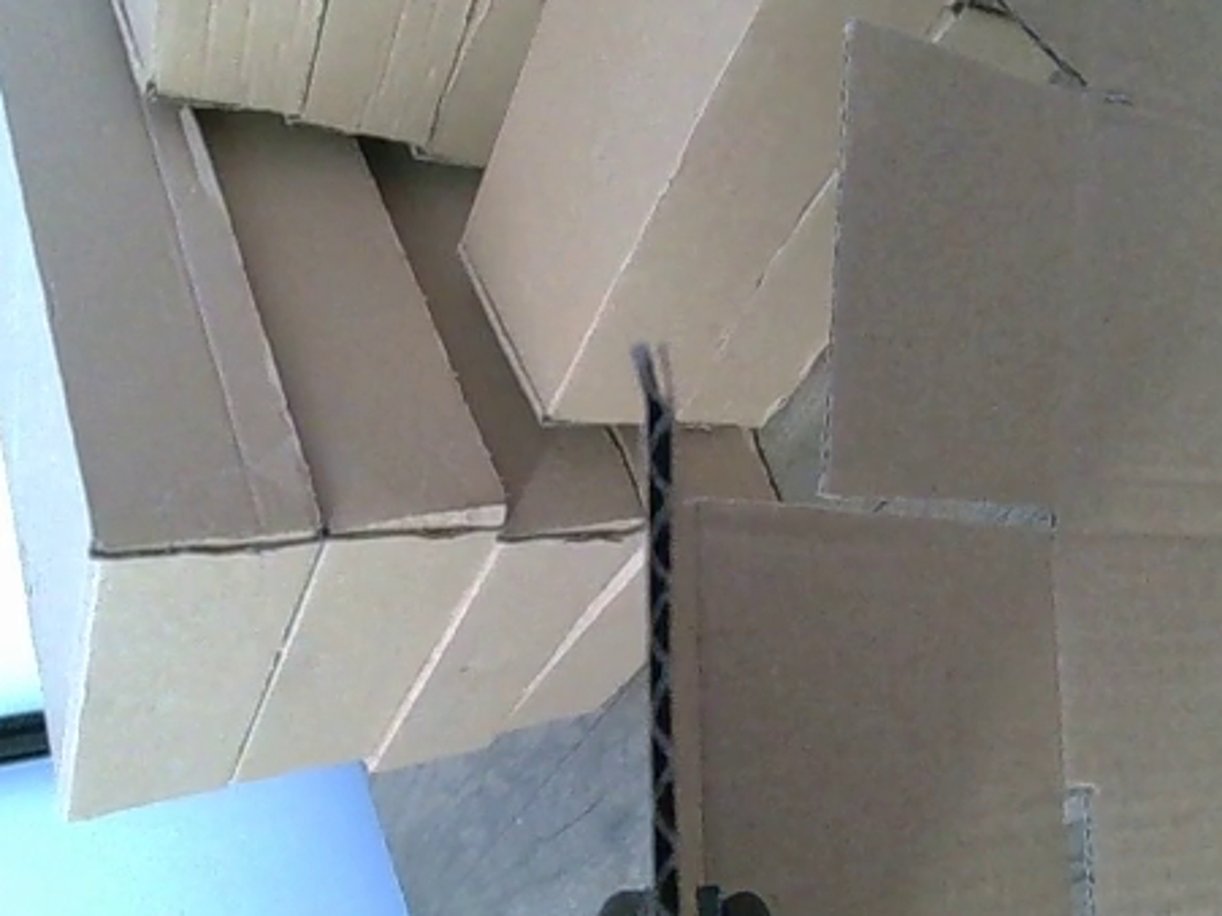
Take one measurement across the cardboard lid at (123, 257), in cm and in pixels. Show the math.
True size ≈ 6.0 cm
Opposite edges: (41, 278), (225, 233)
Apparent size = √((225 - 41)² + (278 - 233)²) = 189 px
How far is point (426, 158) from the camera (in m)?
0.424
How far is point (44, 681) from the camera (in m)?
0.403
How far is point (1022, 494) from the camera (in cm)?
13.9
